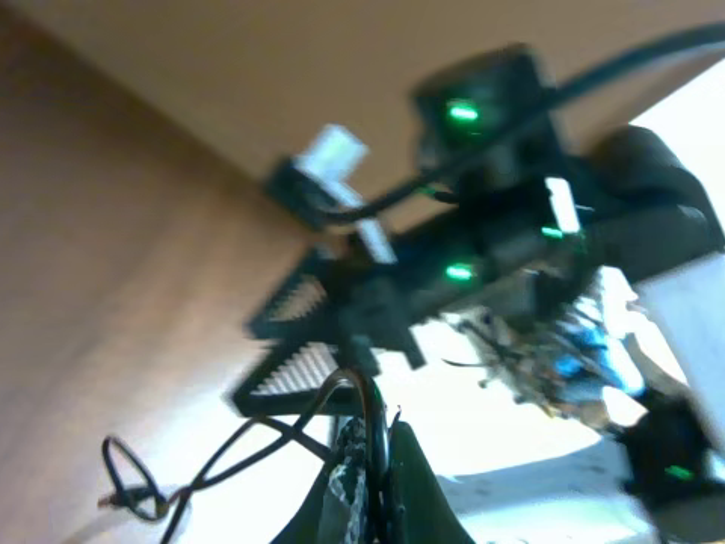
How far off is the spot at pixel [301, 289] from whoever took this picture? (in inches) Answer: ~13.3 in
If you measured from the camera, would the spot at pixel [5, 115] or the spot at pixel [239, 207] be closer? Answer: the spot at pixel [5, 115]
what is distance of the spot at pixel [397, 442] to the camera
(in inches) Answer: ~3.2 in
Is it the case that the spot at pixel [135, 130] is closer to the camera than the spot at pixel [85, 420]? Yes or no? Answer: no
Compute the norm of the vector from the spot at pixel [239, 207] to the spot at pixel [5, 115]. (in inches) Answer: ~12.5 in
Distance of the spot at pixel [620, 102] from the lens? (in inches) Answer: ~27.7 in
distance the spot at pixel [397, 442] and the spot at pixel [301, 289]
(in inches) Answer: ~10.2 in
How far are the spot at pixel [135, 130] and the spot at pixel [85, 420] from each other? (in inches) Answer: ~17.5 in
